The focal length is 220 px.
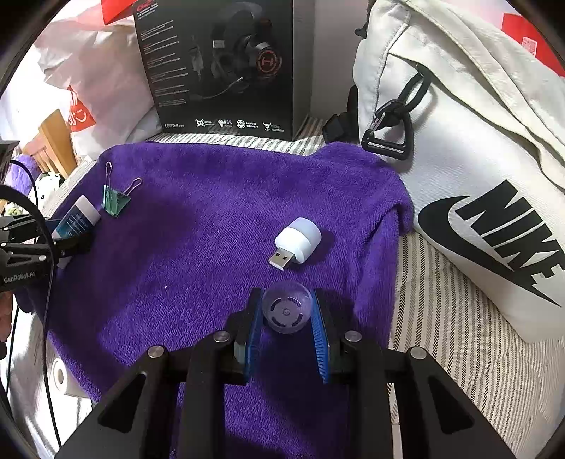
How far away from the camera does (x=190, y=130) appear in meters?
0.259

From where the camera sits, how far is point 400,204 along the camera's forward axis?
0.405 feet

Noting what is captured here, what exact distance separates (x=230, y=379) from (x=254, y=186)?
144mm

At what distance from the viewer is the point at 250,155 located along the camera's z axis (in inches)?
6.44

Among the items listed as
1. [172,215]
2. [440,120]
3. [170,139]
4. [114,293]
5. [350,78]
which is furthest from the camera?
[170,139]

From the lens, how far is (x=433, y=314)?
12.2 cm

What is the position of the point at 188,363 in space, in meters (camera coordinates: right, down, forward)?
(-0.037, 0.045, 0.065)

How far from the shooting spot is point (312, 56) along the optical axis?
20.3cm

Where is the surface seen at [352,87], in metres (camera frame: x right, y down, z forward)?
(0.087, -0.205, 0.228)

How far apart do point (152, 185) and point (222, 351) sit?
20.0 cm

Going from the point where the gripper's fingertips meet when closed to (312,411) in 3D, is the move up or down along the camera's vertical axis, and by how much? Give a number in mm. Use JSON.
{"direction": "down", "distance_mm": 56}

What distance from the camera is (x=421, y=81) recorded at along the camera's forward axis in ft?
0.271

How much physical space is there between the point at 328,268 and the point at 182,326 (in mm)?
102

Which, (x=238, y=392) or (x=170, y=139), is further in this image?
(x=170, y=139)

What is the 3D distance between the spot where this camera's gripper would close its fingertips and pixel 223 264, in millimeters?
50

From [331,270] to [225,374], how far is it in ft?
0.310

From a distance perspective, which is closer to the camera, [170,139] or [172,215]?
[172,215]

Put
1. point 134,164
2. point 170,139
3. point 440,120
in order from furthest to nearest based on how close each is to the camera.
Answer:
1. point 170,139
2. point 134,164
3. point 440,120

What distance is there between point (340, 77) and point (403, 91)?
0.608 feet

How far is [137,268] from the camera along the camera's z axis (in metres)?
0.140

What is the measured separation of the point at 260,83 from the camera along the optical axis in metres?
0.184

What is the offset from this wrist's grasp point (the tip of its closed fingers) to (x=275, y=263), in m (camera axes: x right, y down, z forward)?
(-0.008, -0.023, 0.000)

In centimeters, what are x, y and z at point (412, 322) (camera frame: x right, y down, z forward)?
(8.4, 5.5, 12.1)

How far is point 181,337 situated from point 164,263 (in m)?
0.058

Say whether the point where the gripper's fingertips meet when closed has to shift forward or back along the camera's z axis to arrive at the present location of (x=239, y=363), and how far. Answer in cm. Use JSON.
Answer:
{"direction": "back", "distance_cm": 6.4}

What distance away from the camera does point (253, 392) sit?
3.83 inches

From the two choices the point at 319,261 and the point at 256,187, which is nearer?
the point at 319,261
